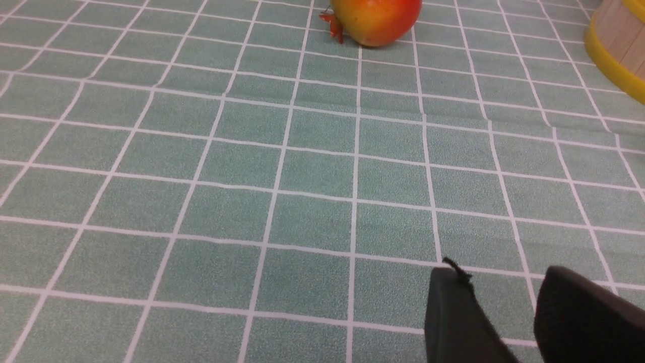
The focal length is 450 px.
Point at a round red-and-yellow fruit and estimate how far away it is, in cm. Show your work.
Location: (375, 20)
Edges: (330, 23), (414, 23)
Size in pixels = 414 - 330 = 84 px
Actual size ~ 7.1 cm
Distance from the camera = focal length * actual size / size in pixels = 450 * 7.1 / 84 = 38.0 cm
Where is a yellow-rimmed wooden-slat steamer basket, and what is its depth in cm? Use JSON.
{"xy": [615, 37], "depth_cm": 40.5}
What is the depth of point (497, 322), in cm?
23.1
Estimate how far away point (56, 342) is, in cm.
20.1
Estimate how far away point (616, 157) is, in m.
0.334
